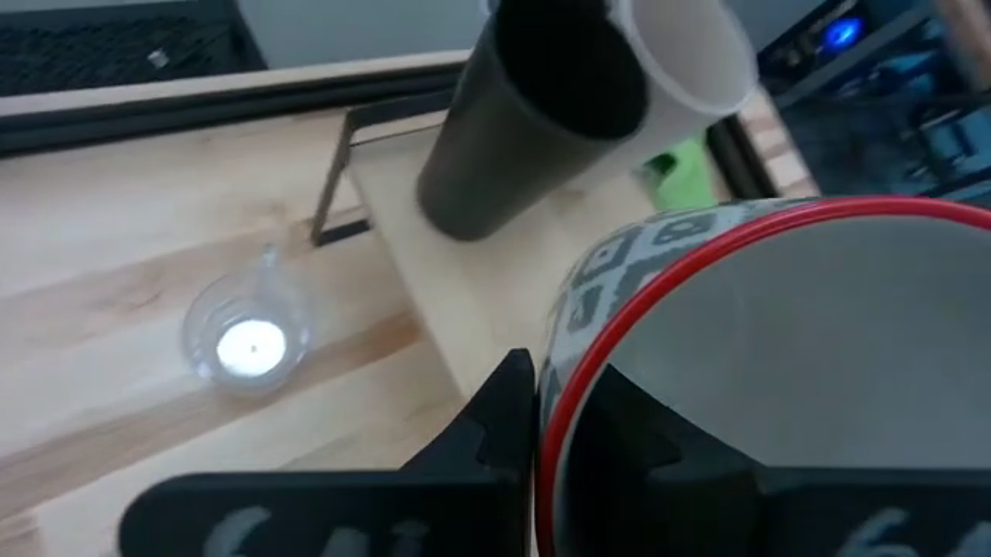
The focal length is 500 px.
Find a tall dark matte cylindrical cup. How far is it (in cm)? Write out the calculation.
Pixel: (534, 147)
Edge pixels: (457, 94), (599, 157)
Apparent span = sqrt((599 - 457)^2 + (157 - 94)^2) = 155 px
Real span ≈ 6.8 cm
Distance = focal length * real span / apparent span = 500 * 6.8 / 155 = 21.9 cm
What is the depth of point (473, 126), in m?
0.218
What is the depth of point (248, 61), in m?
0.711
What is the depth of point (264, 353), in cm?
37.4
